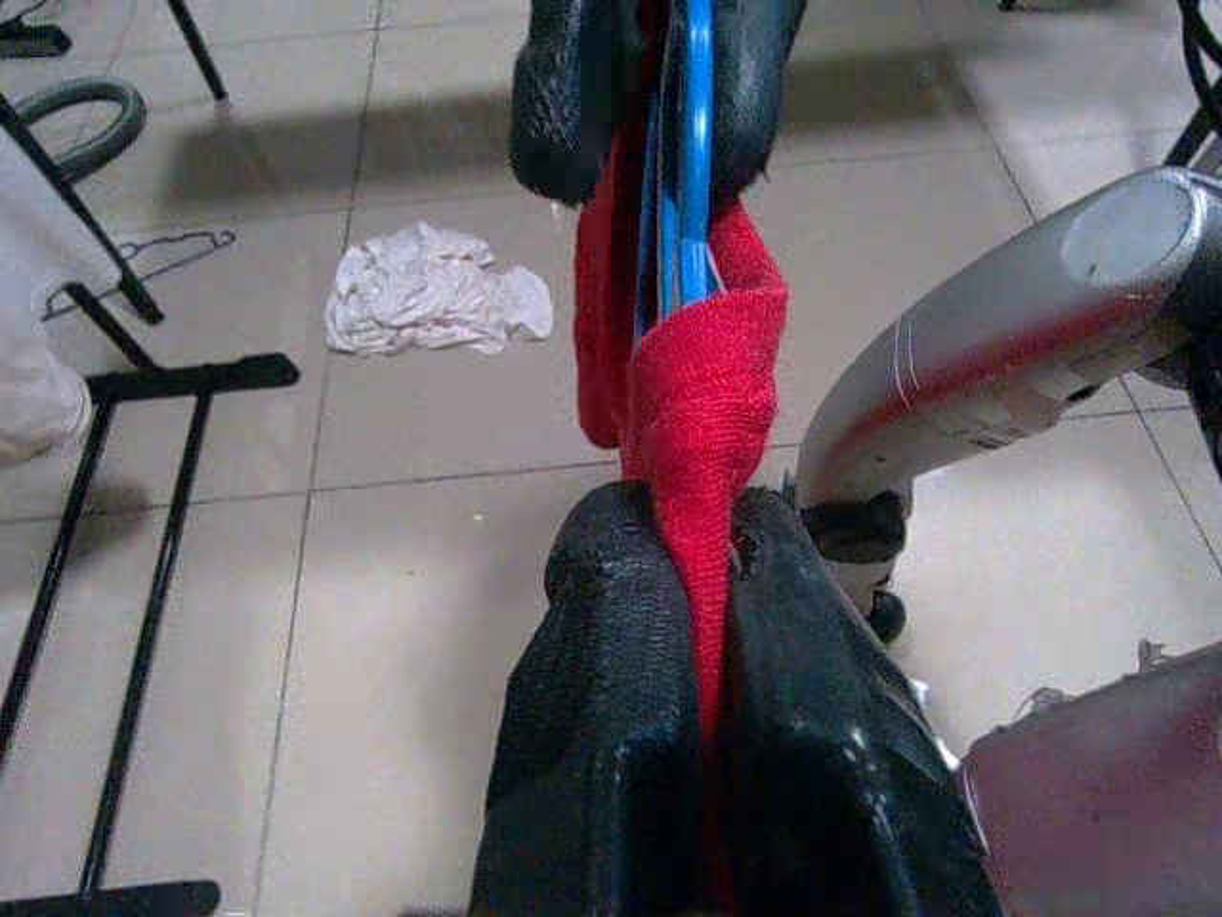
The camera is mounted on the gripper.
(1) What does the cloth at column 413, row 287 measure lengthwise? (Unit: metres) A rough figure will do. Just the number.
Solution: 0.34
